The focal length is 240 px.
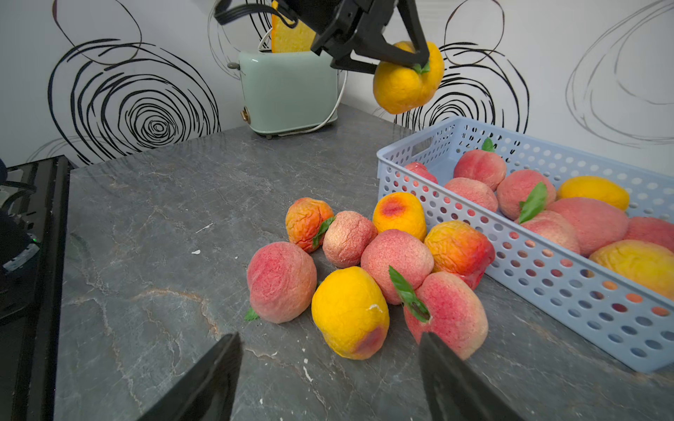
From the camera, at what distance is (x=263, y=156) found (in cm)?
51.7

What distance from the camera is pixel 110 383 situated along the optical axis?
204mm

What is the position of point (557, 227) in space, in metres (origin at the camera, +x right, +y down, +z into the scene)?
(0.244, 0.018, 0.251)

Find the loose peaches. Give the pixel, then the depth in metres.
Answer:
(280, 280), 0.205 metres

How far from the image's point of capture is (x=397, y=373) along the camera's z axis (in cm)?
21.3

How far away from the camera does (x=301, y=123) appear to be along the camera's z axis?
1.908 ft

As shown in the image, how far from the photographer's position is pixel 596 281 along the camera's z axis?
0.20 m

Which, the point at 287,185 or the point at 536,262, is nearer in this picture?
the point at 536,262

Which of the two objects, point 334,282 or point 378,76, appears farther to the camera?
point 378,76

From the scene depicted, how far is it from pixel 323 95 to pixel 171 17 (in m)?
0.36

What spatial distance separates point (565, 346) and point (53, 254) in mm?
604

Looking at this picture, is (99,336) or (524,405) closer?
(524,405)

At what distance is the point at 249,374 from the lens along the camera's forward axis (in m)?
0.21

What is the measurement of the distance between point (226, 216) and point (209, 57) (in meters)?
0.45

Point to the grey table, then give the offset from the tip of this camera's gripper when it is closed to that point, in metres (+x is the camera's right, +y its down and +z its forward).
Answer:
(145,219), offset (-0.283, -0.037, 0.267)

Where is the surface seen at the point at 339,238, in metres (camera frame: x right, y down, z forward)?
(0.010, 0.030, 0.262)

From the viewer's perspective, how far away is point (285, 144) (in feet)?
1.85

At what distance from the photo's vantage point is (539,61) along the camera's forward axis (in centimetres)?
44.1

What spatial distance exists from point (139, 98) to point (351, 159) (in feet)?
1.66
